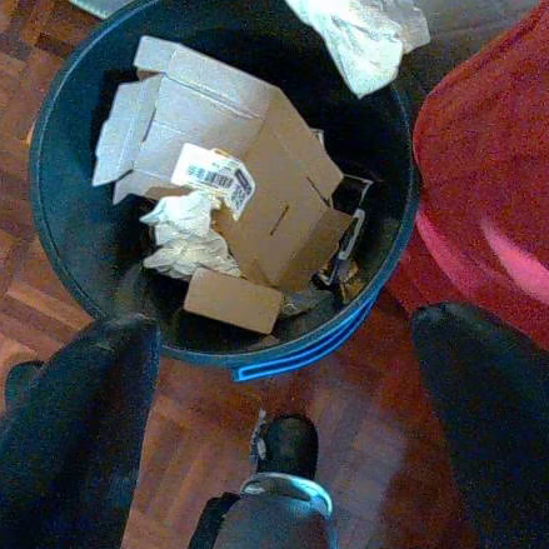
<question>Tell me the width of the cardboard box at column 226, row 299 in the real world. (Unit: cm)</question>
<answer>3.9</answer>
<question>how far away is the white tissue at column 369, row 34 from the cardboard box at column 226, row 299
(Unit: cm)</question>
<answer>23.5</answer>
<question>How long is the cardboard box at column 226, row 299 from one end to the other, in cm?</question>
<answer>8.1</answer>
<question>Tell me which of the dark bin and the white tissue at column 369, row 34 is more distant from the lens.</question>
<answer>dark bin</answer>
